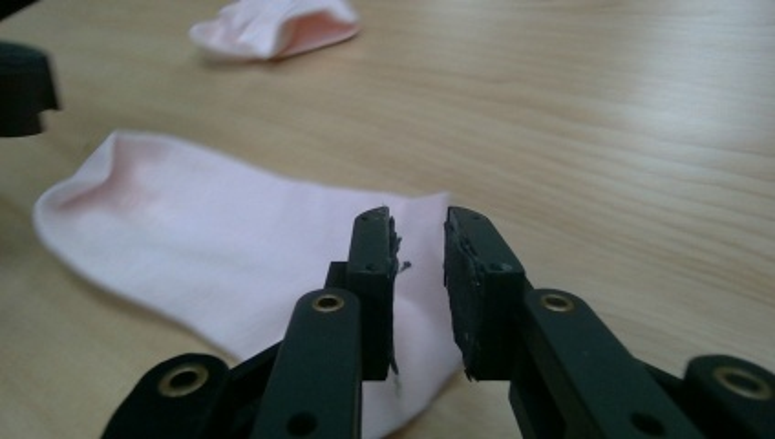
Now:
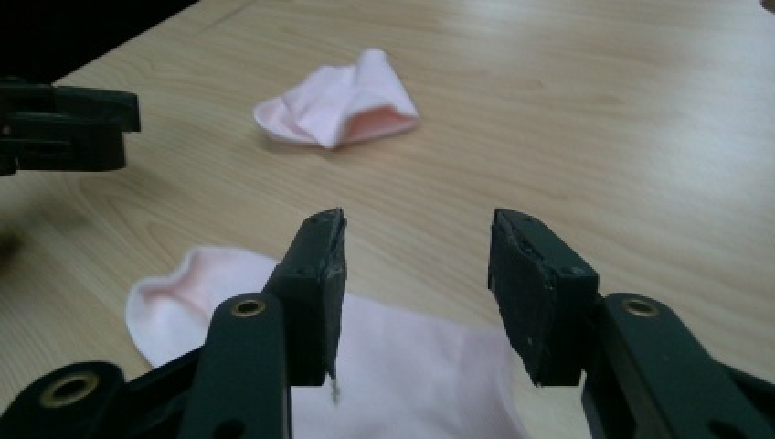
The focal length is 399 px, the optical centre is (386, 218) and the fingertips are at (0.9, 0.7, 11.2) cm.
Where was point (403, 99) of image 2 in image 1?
[343, 6]
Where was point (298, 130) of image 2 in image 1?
[238, 48]
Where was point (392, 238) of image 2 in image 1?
[330, 132]
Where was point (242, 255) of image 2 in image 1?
[175, 146]
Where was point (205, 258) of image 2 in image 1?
[130, 150]
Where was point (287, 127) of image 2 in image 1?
[227, 46]
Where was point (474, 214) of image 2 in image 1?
[414, 104]
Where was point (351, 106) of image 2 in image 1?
[288, 14]
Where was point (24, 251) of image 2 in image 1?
out of view
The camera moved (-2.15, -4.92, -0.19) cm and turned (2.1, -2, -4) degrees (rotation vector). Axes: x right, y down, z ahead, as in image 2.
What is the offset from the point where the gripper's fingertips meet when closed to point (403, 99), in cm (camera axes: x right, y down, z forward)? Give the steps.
Match in image 1: (343, 6)
Lens distortion: small
With the camera's turn undone = (343, 6) rotated by (-2.1, 2, 4) degrees = (372, 23)
Shift in y = 23 - 99 = -76 px
Pixels from centre = 23 - 218 = -195 px
Depth = (focal length · move down - pixels from centre · move ahead) / shift = (399 · (-4.92) - (-195) · (-0.19)) / (-76) = (-1963.08 - 37.05) / (-76) = -2000.13 / (-76) = 26.3 cm
Right of the camera = (x - centre x) · depth / focal length = (403 - 386) · 26.3 / 399 = 1.1 cm
Down from the camera = (y - centre y) · depth / focal length = (99 - 218) · 26.3 / 399 = -7.8 cm
From the fingertips = (right, down, depth) - fingertips = (1.1, -7.8, 26.3) - (0.9, 0.7, 11.2) = (0.2, -8.5, 15.1) cm
Is that point where the fingertips would close? no
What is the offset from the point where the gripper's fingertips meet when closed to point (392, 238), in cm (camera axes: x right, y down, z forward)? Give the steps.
Match in image 1: (330, 132)
Lens distortion: small
With the camera's turn undone = (330, 132) rotated by (-2.1, 2, 4) degrees = (350, 144)
Shift in y = 144 - 238 = -94 px
Pixels from centre = 144 - 218 = -74 px
Depth = (focal length · move down - pixels from centre · move ahead) / shift = (399 · (-4.92) - (-74) · (-0.19)) / (-94) = (-1963.08 - 14.06) / (-94) = -1977.14 / (-94) = 21.0 cm
Right of the camera = (x - centre x) · depth / focal length = (392 - 386) · 21.0 / 399 = 0.3 cm
Down from the camera = (y - centre y) · depth / focal length = (238 - 218) · 21.0 / 399 = 1.1 cm
From the fingertips = (right, down, depth) - fingertips = (0.3, 1.1, 21.0) - (0.9, 0.7, 11.2) = (-0.6, 0.4, 9.8) cm
Is that point where the fingertips would close? no
